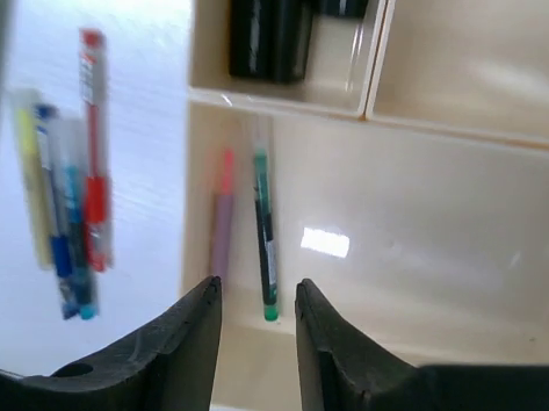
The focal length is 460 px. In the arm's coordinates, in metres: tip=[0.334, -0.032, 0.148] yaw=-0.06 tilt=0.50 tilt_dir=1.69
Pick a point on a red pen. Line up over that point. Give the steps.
Red pen: at (93, 41)
Where the gripper would land: (287, 180)
Gap right in the image ≈ -0.108 m
Gap up in the image ≈ 0.077 m
Image right, in the arm's axes = (cos(yaw), sin(yaw)) = (cos(-0.06), sin(-0.06)) = (0.998, -0.060)
Image up, in the arm's axes = (-sin(yaw), cos(yaw)) = (0.060, 0.998)
Move = gap right × image right + gap up × image up = -0.108 × (0.998, -0.060) + 0.077 × (0.060, 0.998) = (-0.103, 0.083) m
New position = tip + move = (0.334, -0.032) + (-0.103, 0.083) = (0.231, 0.051) m
Length of the move = √((-0.103)² + 0.083²) = 0.132 m
Lined up before the move (within 0.02 m)? 0.132 ≥ 0.02, so no
